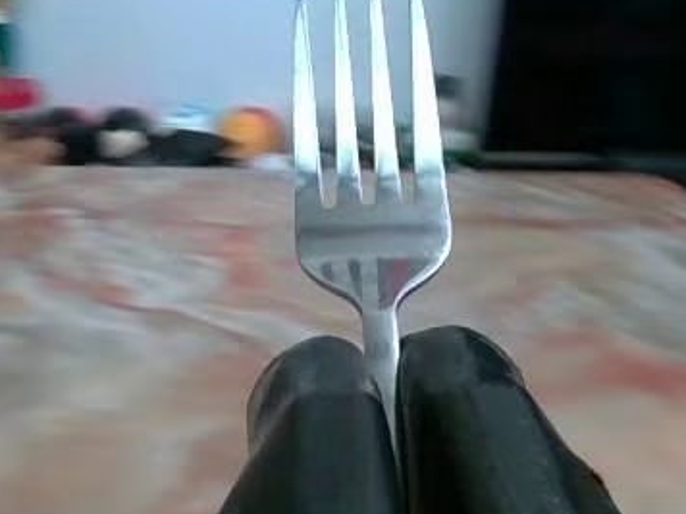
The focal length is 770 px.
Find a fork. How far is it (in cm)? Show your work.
Location: (370, 253)
Opposite edges: (295, 218), (449, 215)
Span in pixels = √((449 − 295)² + (218 − 215)²) = 154 px
Actual span ≈ 2.4 cm
Distance = focal length × actual span ÷ span in pixels = 770 × 2.4 ÷ 154 = 12.0 cm
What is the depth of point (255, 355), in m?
0.411
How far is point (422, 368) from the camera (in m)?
0.088
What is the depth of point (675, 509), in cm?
29.8
